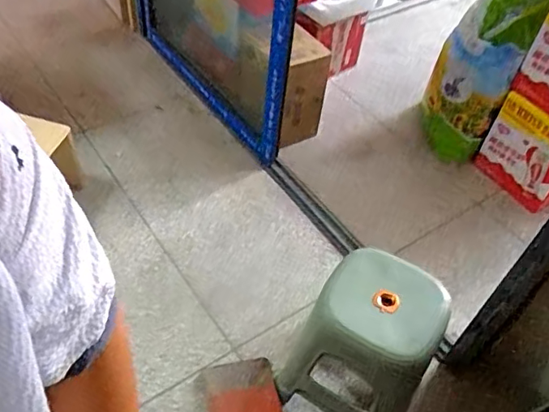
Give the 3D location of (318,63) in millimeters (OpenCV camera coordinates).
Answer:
(154, -501, 1891)

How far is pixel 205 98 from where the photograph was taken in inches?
85.74

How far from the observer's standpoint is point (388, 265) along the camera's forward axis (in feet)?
3.727

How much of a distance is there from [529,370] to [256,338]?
2.152 ft

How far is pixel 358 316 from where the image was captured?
3.416ft

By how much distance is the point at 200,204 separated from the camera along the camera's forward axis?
1713 millimetres

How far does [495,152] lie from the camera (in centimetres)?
193.5

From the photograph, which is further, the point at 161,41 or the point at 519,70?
the point at 161,41

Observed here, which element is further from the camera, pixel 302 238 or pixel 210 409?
pixel 302 238

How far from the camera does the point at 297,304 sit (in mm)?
1461

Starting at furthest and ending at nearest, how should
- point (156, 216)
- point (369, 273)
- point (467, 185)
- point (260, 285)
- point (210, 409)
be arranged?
point (467, 185)
point (156, 216)
point (260, 285)
point (210, 409)
point (369, 273)

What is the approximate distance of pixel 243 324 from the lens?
4.586ft

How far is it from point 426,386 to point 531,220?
78.6 cm

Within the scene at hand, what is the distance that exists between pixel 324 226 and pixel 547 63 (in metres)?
0.834

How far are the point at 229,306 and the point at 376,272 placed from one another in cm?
48.9

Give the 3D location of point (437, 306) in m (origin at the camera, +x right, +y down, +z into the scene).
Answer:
(0.329, 0.203, 1.067)

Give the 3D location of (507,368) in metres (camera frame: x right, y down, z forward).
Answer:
(0.558, 0.390, 1.264)

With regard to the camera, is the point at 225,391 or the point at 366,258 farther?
the point at 225,391

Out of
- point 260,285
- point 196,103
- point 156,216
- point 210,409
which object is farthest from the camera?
point 196,103

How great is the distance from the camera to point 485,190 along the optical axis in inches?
74.97

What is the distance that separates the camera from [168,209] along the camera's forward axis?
1.714 m

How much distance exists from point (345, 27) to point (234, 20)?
55.5cm

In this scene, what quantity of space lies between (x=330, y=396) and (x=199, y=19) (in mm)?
1533
